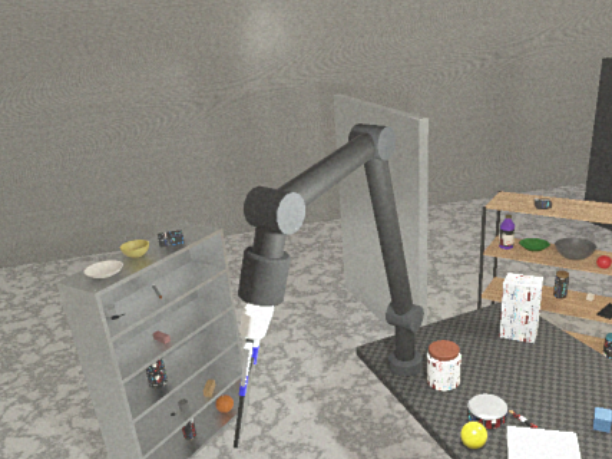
Input: Who's closer to the camera, pixel 545,307 or the jar at pixel 443,365? Reply in plain English.
Output: I'd say the jar at pixel 443,365.
Input: Any idea how far the can at pixel 488,410 is from the jar at pixel 443,365? I need it in feet. Reply in plain English.
Output: It comes to 0.5 ft.
Input: Straight-line distance, pixel 545,307 to pixel 551,453? I need it in feet. Reply in plain English.
Output: I'd say 5.6 ft.
Input: For this image, determine the depth of the can at pixel 488,410. I need it in feet. Reply in plain English.
Output: Approximately 4.0 ft.
